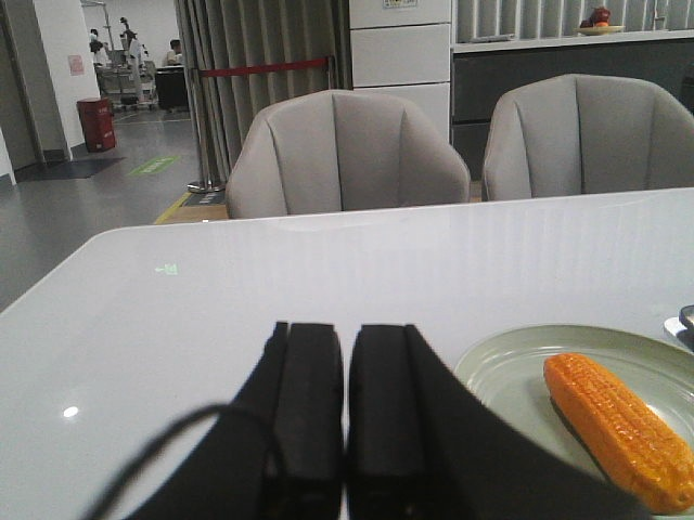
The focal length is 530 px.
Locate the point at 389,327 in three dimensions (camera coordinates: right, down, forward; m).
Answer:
(0.009, 0.019, 0.109)

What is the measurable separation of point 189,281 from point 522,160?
2.542 ft

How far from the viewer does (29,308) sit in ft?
1.998

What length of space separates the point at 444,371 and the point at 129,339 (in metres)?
0.512

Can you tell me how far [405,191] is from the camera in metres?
1.129

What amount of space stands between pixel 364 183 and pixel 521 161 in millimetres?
335

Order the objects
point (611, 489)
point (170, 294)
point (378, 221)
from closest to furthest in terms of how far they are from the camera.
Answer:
1. point (611, 489)
2. point (170, 294)
3. point (378, 221)

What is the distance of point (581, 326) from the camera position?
444 millimetres

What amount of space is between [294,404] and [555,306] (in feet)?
1.671

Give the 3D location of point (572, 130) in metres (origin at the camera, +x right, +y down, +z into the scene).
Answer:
(0.492, -0.231, 1.174)

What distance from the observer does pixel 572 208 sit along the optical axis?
82.3 centimetres

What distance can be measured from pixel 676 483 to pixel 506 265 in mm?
372

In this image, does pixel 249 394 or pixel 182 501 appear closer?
pixel 182 501

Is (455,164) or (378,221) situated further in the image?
(455,164)

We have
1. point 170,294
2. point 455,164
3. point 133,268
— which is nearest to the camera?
point 170,294

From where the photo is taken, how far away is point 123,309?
23.57 inches

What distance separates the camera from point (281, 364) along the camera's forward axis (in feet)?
0.312

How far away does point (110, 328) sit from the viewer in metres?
0.559

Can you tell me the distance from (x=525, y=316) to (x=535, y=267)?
0.123 m

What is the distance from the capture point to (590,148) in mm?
1170

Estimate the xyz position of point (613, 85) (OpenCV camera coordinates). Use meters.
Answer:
(0.576, -0.328, 1.164)

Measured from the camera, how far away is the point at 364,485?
0.075m

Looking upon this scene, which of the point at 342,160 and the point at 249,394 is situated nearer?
the point at 249,394
